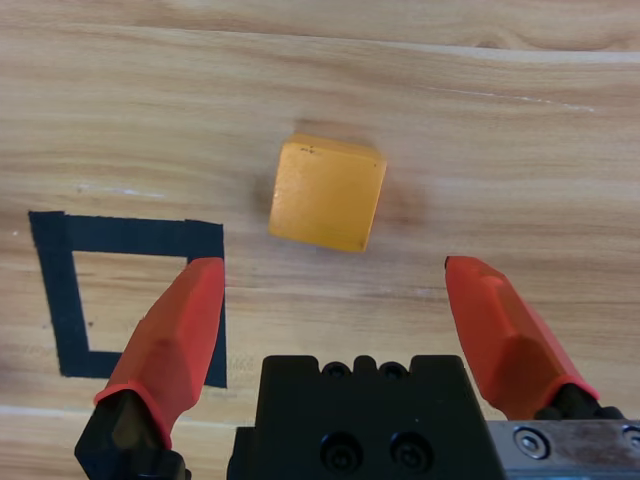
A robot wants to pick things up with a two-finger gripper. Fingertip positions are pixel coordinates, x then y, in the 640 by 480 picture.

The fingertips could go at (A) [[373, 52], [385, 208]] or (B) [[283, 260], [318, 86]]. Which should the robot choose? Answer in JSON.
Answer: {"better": "B", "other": "finger_hits_object"}

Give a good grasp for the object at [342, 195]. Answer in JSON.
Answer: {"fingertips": [[258, 172], [393, 198]]}

